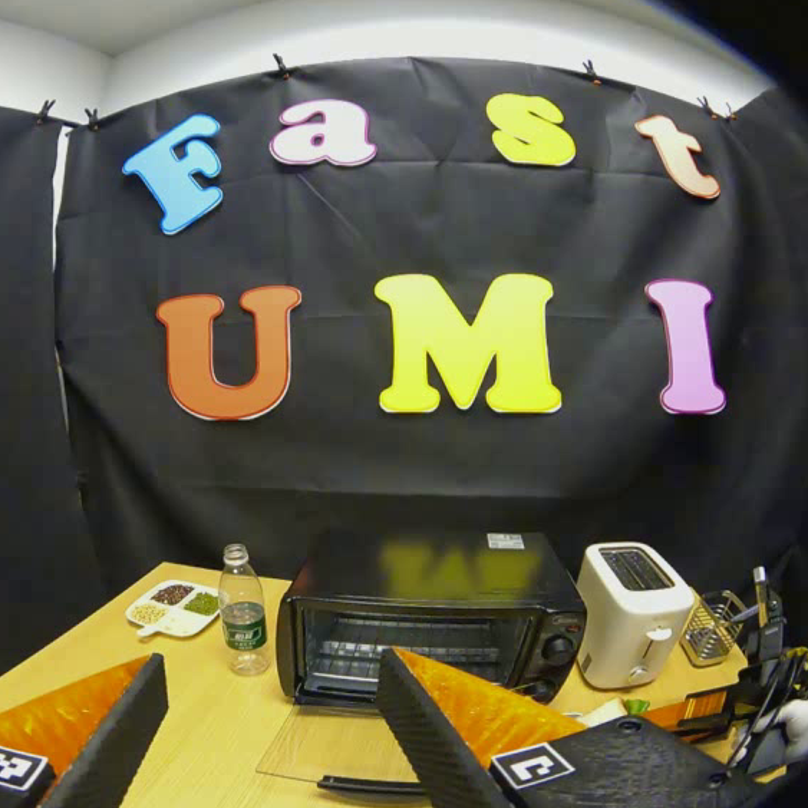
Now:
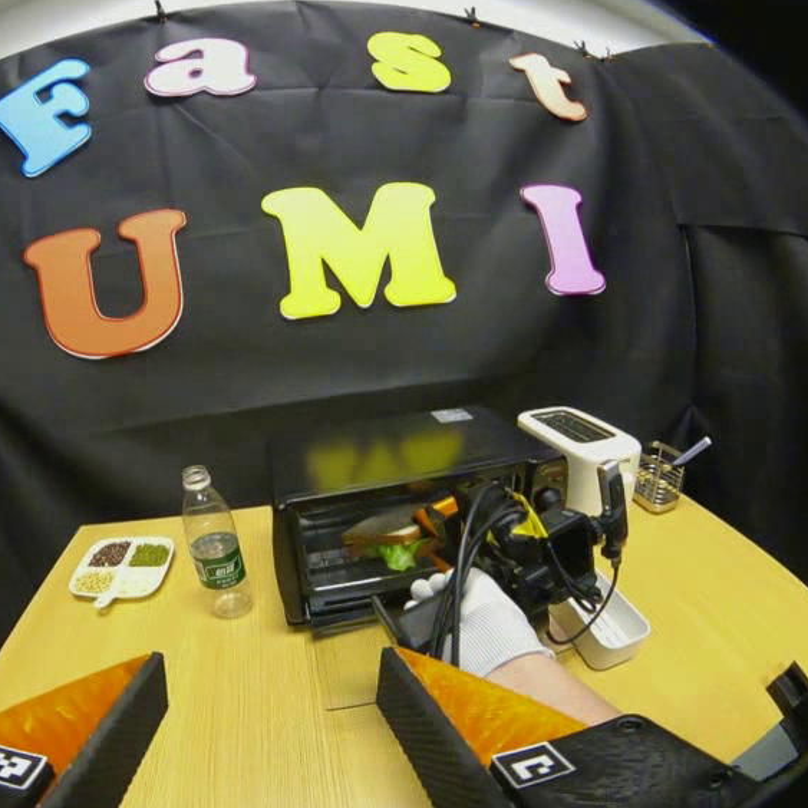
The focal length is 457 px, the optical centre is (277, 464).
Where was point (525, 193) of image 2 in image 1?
[651, 289]
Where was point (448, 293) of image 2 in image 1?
[553, 403]
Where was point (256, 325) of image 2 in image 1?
[355, 412]
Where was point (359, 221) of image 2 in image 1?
[470, 316]
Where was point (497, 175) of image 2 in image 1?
[622, 267]
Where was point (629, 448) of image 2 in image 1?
[684, 600]
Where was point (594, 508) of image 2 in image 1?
[620, 660]
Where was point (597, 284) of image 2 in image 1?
[716, 403]
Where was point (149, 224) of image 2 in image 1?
[268, 299]
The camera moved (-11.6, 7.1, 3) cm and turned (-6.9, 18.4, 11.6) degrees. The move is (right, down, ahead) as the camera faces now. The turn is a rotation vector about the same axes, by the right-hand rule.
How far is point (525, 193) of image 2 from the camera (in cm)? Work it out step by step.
Same point in image 1: (651, 289)
Lens distortion: too large to triangulate
Depth: about 69.0 cm
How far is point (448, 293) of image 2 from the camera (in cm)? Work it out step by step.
Same point in image 1: (553, 403)
Lens distortion: too large to triangulate
Depth: about 78.8 cm
